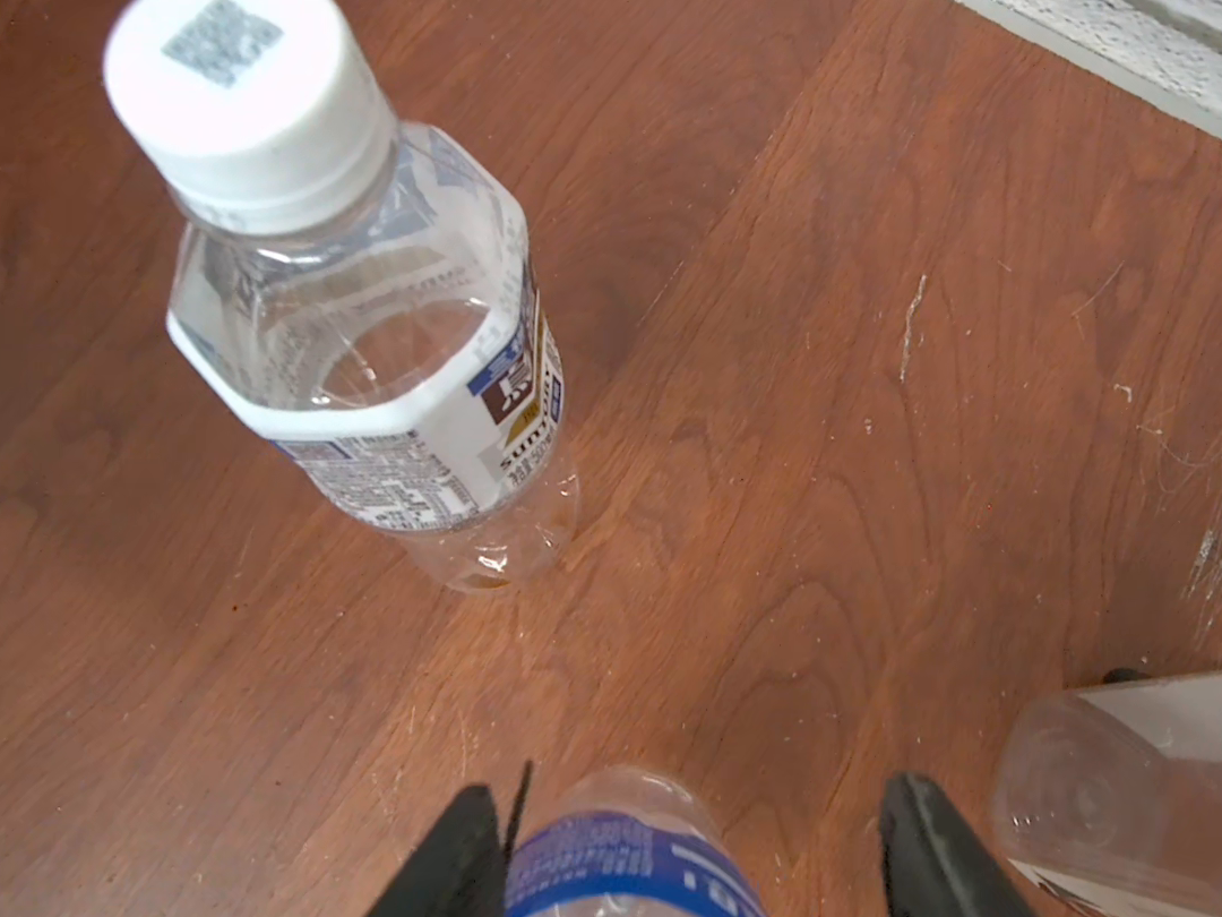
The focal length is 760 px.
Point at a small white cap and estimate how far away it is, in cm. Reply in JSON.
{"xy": [244, 93], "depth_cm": 9.1}
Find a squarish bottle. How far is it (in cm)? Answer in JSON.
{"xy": [358, 310], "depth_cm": 11.5}
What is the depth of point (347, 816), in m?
0.25
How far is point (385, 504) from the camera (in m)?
0.16
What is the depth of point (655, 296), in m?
0.33
